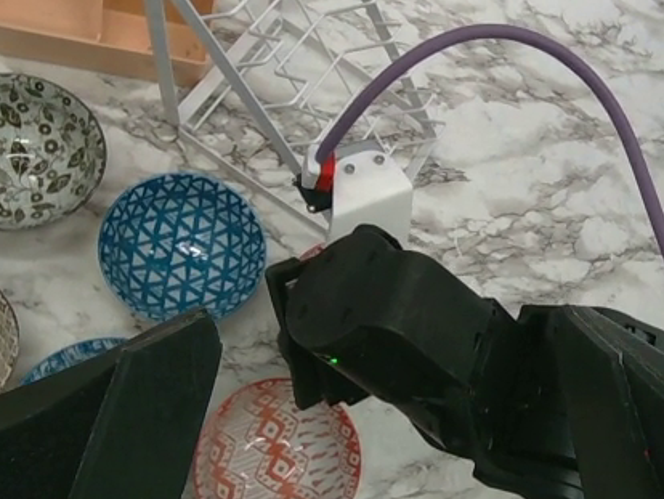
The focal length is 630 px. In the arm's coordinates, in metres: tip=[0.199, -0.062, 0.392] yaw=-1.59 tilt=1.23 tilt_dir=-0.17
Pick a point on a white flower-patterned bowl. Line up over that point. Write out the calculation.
White flower-patterned bowl: at (5, 146)
Spot straight below the gripper: (203, 411)
Error right in the picture: about -0.163 m
Error up in the picture: about 0.188 m
Picture right, in the arm's axes = (cos(yaw), sin(yaw)) = (cos(-1.59), sin(-1.59)) = (-0.019, -1.000)
Picture up, in the arm's axes = (-sin(yaw), cos(yaw)) = (1.000, -0.019)
Move = error right * picture right + error up * picture up = -0.163 * (-0.019, -1.000) + 0.188 * (1.000, -0.019) = (0.191, 0.159) m
New position = tip + move = (0.199, -0.062) + (0.191, 0.159) = (0.390, 0.097) m
Distance to move = sqrt(0.191^2 + 0.159^2) = 0.249 m
Lined up already (within 0.02 m)? 0.249 >= 0.02, so no
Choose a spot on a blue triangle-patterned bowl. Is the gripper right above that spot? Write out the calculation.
Blue triangle-patterned bowl: at (180, 243)
Spot straight below the gripper: (203, 411)
Error right in the picture: about -0.031 m
Error up in the picture: about 0.125 m
Picture right, in the arm's axes = (cos(yaw), sin(yaw)) = (cos(-1.59), sin(-1.59)) = (-0.019, -1.000)
Picture up, in the arm's axes = (-sin(yaw), cos(yaw)) = (1.000, -0.019)
Move = error right * picture right + error up * picture up = -0.031 * (-0.019, -1.000) + 0.125 * (1.000, -0.019) = (0.126, 0.029) m
New position = tip + move = (0.199, -0.062) + (0.126, 0.029) = (0.325, -0.033) m
Distance to move = sqrt(0.126^2 + 0.029^2) = 0.129 m
Lined up (within 0.02 m)? 0.129 >= 0.02, so no
